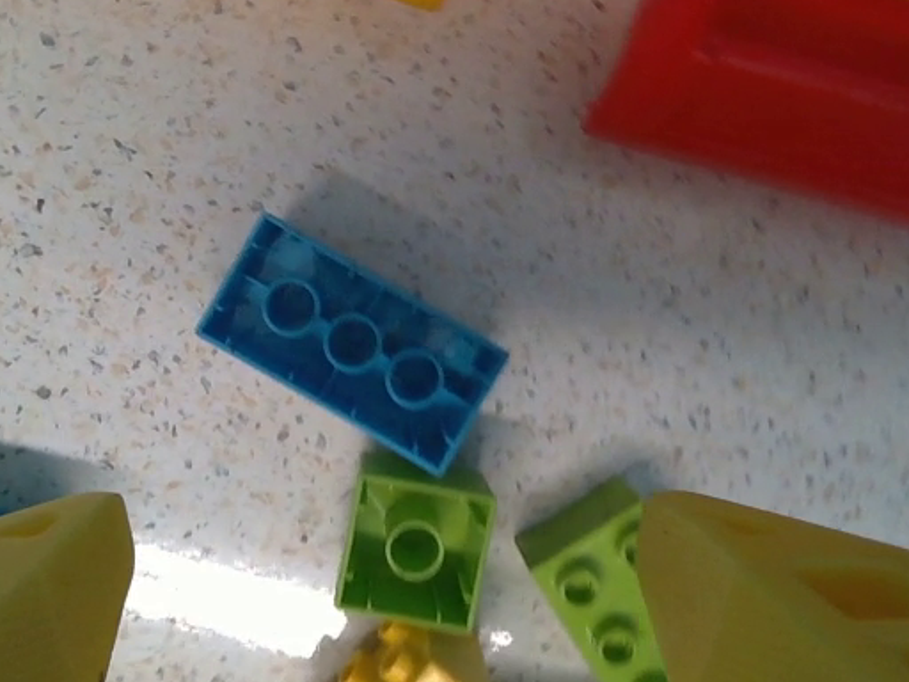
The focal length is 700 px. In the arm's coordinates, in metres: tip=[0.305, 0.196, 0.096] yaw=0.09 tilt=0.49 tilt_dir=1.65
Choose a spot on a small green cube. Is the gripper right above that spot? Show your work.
Small green cube: at (414, 553)
Where the gripper would land: (380, 432)
Error right in the image: about 0.008 m
Error up in the image: about -0.030 m
Image right, in the arm's axes = (cos(yaw), sin(yaw)) = (cos(0.09), sin(0.09)) = (0.996, 0.090)
Image up, in the arm's axes = (-sin(yaw), cos(yaw)) = (-0.090, 0.996)
Move = error right * image right + error up * image up = 0.008 * (0.996, 0.090) + (-0.030) * (-0.090, 0.996) = (0.011, -0.029) m
Target = tip + move = (0.305, 0.196) + (0.011, -0.029) = (0.316, 0.167) m
Distance to move = sqrt(0.011^2 + (-0.029)^2) = 0.031 m
Lined up (within 0.02 m)? 0.031 >= 0.02, so no
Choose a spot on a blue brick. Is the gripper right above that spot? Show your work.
Blue brick: at (352, 363)
Where the gripper would land: (380, 432)
Error right in the image: about -0.006 m
Error up in the image: about 0.016 m
Image right, in the arm's axes = (cos(yaw), sin(yaw)) = (cos(0.09), sin(0.09)) = (0.996, 0.090)
Image up, in the arm's axes = (-sin(yaw), cos(yaw)) = (-0.090, 0.996)
Move = error right * image right + error up * image up = -0.006 * (0.996, 0.090) + 0.016 * (-0.090, 0.996) = (-0.007, 0.015) m
Target = tip + move = (0.305, 0.196) + (-0.007, 0.015) = (0.298, 0.211) m
Distance to move = sqrt((-0.007)^2 + 0.015^2) = 0.017 m
Lined up (within 0.02 m)? 0.017 < 0.02, so yes
